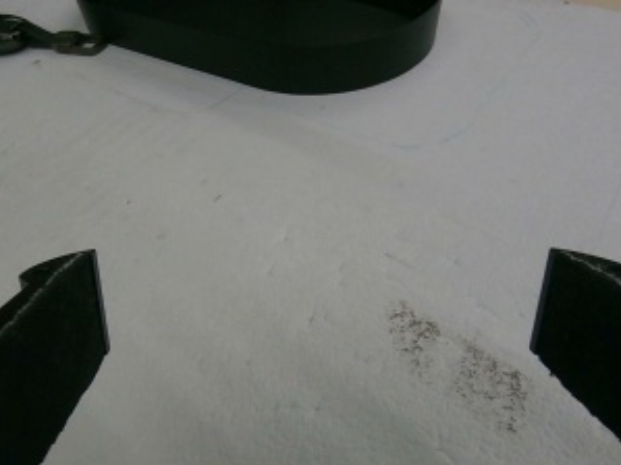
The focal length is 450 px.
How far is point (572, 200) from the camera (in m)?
0.190
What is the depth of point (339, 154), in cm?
22.6
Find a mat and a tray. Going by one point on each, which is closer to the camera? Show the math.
Mat: pixel (462, 364), depth ≈ 14.8 cm
Tray: pixel (266, 48), depth ≈ 25.5 cm
Compare the depths: 14.8 < 25.5
Closer to the camera: mat
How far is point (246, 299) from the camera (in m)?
0.174
